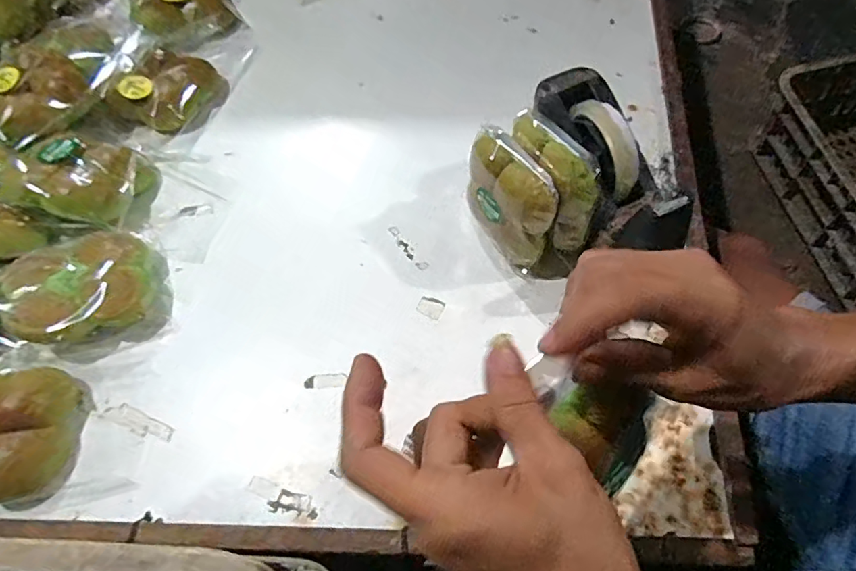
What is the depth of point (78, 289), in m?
0.462
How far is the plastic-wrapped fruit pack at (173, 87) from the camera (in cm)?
60.2
